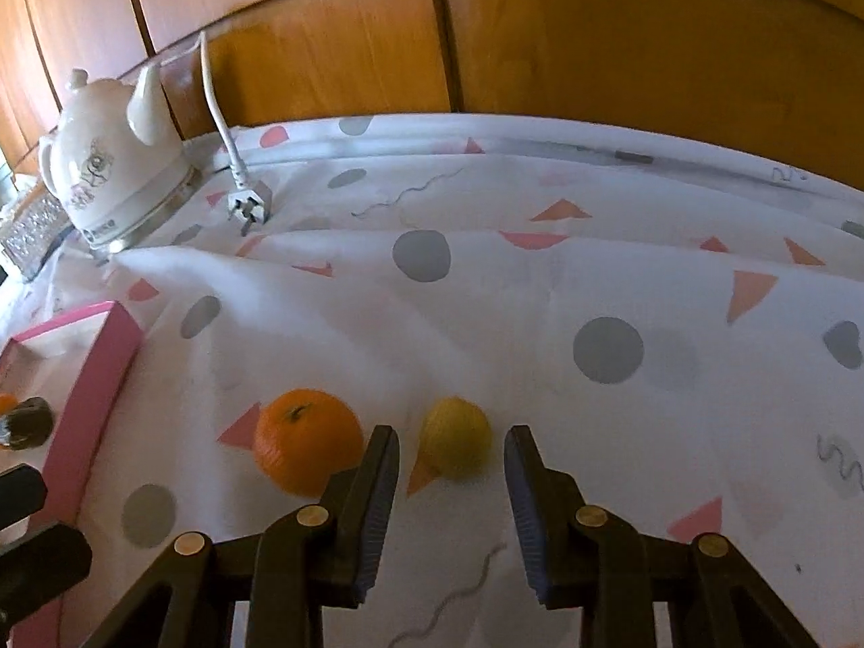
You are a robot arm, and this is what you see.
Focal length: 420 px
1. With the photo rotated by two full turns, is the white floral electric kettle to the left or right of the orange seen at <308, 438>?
left
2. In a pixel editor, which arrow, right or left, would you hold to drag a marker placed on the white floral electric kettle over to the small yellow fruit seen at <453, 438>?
right
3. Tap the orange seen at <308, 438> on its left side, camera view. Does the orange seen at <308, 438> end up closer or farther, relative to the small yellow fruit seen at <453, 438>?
closer
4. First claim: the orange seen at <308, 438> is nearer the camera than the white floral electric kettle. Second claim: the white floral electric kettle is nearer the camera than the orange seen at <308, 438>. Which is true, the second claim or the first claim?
the first claim
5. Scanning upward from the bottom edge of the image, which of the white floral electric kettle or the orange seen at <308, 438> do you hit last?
the white floral electric kettle
